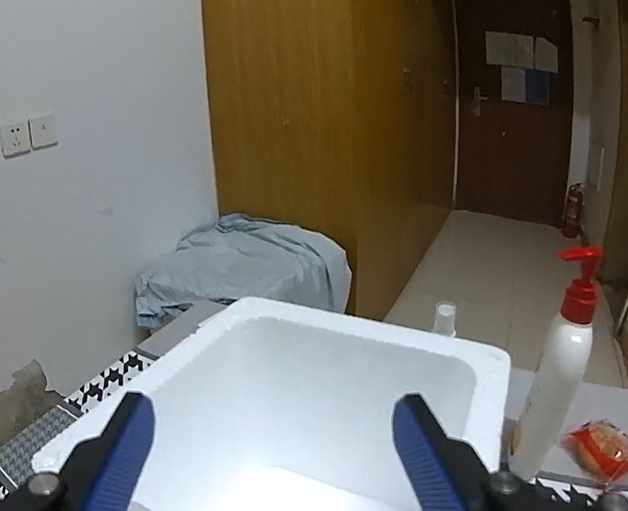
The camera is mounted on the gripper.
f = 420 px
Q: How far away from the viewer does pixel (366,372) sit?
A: 0.2 m
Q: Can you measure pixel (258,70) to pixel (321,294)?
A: 0.8 m
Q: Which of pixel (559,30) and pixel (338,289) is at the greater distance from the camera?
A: pixel (559,30)
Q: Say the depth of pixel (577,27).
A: 2.6 m
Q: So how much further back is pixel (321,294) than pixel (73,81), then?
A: 0.4 m
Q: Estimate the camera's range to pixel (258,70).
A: 1.4 m
